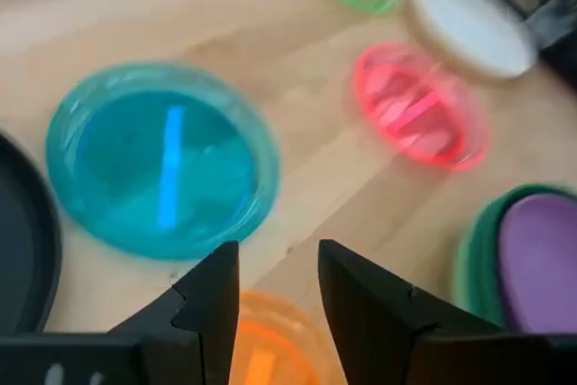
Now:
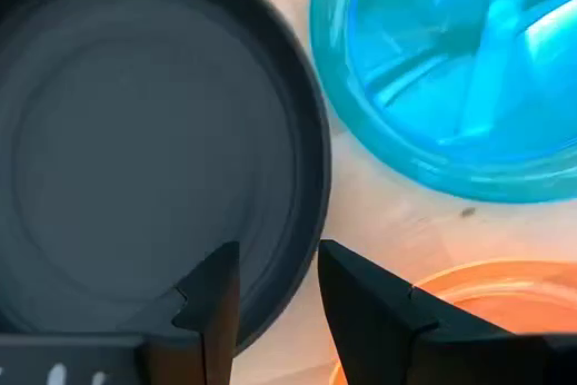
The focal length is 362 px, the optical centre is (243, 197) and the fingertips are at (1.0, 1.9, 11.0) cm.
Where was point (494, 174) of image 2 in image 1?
[185, 244]
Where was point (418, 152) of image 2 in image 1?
[136, 238]
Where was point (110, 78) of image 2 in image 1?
out of view
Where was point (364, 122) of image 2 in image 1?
[99, 222]
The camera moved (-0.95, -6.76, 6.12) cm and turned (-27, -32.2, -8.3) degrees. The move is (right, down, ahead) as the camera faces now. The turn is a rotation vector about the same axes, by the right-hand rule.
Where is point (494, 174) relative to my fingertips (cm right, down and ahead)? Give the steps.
Same point in image 1: (185, 244)
Lens distortion: small
With the camera's turn undone = (185, 244) rotated by (27, 32.2, 8.3) degrees = (411, 67)
Disparity in y = 67 - 174 = -107 px
Pixels from centre = 67 - 197 = -130 px
Depth = (focal length * move down - pixels from centre * move ahead) / disparity = (362 * (-6.76) - (-130) * 6.12) / (-107) = (-2447.12 - (-795.6)) / (-107) = -1651.52 / (-107) = 15.4 cm
Right of the camera = (x - centre x) * depth / focal length = (494 - 243) * 15.4 / 362 = 10.7 cm
Down from the camera = (y - centre y) * depth / focal length = (174 - 197) * 15.4 / 362 = -1.0 cm
Offset = (right, down, depth) - fingertips = (10.7, -1.0, 15.4) - (1.0, 1.9, 11.0) = (9.7, -2.9, 4.4) cm
Between the fingers? no
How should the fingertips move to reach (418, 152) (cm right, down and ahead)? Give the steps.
Same point in image 1: (136, 238)
Lens distortion: small
With the camera's turn undone = (136, 238) rotated by (27, 32.2, 8.3) degrees = (357, 56)
Disparity in y = 56 - 152 = -96 px
Pixels from centre = 56 - 197 = -141 px
Depth = (focal length * move down - pixels from centre * move ahead) / disparity = (362 * (-6.76) - (-141) * 6.12) / (-96) = (-2447.12 - (-862.92)) / (-96) = -1584.2 / (-96) = 16.5 cm
Right of the camera = (x - centre x) * depth / focal length = (418 - 243) * 16.5 / 362 = 8.0 cm
Down from the camera = (y - centre y) * depth / focal length = (152 - 197) * 16.5 / 362 = -2.1 cm
Offset = (right, down, depth) - fingertips = (8.0, -2.1, 16.5) - (1.0, 1.9, 11.0) = (7.0, -4.0, 5.5) cm
Between the fingers? no
